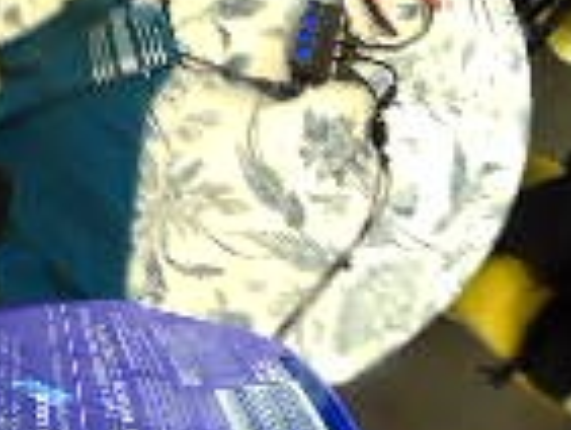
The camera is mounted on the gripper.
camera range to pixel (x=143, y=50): 22.6 centimetres
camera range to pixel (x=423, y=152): 29.7 centimetres
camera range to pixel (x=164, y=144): 27.2 centimetres
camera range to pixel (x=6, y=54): 23.1 centimetres
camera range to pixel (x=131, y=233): 25.9 centimetres
